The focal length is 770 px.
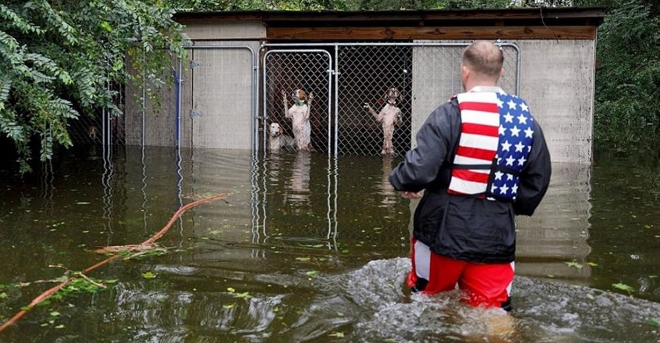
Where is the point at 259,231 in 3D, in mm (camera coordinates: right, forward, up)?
(-622, 6723, -530)

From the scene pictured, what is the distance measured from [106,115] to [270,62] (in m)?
3.40

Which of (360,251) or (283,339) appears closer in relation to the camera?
(283,339)

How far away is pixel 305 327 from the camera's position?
4.16 m

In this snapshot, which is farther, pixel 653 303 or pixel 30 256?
pixel 30 256

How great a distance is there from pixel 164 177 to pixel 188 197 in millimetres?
1903

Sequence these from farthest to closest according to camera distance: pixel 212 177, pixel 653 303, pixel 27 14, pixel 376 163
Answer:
pixel 376 163 > pixel 212 177 > pixel 27 14 > pixel 653 303

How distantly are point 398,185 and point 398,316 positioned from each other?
0.80 metres

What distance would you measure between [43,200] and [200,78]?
636cm

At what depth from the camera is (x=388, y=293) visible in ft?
15.6

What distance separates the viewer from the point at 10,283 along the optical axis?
492 centimetres

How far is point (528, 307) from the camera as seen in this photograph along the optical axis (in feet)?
14.7

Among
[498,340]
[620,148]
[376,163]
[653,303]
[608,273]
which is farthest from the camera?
[620,148]

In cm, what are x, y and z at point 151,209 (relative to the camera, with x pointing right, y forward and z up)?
(-179, 770, -38)

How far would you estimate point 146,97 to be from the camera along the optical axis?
1433 centimetres

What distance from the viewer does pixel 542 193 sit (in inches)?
151

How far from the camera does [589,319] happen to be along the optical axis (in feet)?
13.9

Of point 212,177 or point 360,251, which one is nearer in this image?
point 360,251

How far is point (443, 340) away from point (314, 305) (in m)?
0.97

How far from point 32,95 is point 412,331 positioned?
5192 mm

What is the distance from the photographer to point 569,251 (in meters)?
6.04

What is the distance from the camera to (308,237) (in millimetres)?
6512

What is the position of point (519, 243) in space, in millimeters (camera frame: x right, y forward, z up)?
(1565, 6344, -598)
